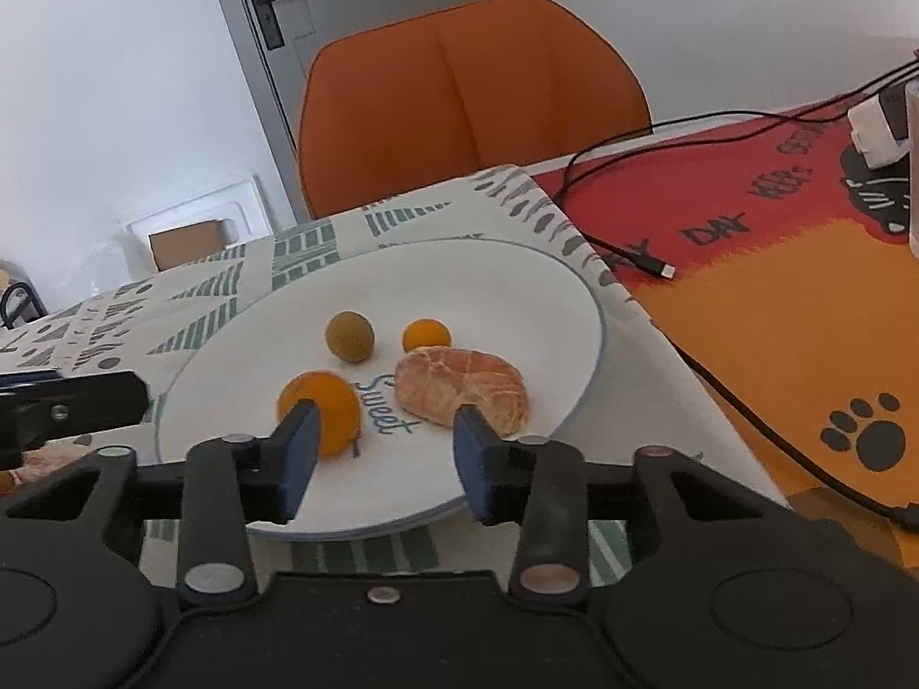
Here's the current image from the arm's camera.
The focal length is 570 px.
Could you tell me the width of the small yellow-brown round fruit @ [349, 333], in centimeters? A rough figure will do. Number only.
3
Tell me the distance from the camera to the white plate. Measure in centimeters. A rough figure will do. Number only.
28
Compute the depth of the small yellow-brown round fruit @ [349, 333] in camera coordinates. Measure in centimeters. A rough figure will do. Number only.
30
